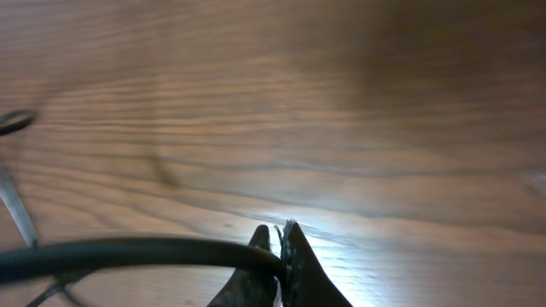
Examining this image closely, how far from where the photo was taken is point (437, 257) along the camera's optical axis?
16.8cm

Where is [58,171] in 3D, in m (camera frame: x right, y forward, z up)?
(-0.195, 0.252, -0.018)

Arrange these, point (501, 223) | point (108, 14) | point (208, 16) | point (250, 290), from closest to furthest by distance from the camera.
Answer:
point (250, 290), point (501, 223), point (208, 16), point (108, 14)

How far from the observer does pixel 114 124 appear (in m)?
0.23

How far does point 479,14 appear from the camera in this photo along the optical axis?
152 millimetres

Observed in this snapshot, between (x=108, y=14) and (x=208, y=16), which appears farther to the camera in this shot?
(x=108, y=14)

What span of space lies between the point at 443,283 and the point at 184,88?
217 mm

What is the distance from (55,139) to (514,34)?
34.6 centimetres

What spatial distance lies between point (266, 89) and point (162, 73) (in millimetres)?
85

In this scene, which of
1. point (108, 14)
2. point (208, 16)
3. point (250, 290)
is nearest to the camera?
point (250, 290)

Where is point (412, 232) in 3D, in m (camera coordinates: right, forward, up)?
(0.088, 0.170, -0.050)

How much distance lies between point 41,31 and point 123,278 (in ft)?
0.76

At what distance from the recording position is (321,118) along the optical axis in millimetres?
181

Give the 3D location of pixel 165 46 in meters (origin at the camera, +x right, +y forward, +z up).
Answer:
(-0.079, 0.209, 0.080)

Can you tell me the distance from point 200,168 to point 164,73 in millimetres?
78

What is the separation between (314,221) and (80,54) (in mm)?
236

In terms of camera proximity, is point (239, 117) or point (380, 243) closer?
point (380, 243)

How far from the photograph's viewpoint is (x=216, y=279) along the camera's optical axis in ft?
0.70

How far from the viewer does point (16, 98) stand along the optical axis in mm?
259

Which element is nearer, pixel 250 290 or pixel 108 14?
pixel 250 290

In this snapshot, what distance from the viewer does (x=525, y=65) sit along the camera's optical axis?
0.485 feet

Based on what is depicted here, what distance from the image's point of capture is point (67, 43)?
0.24 metres

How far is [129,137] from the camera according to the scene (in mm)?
226
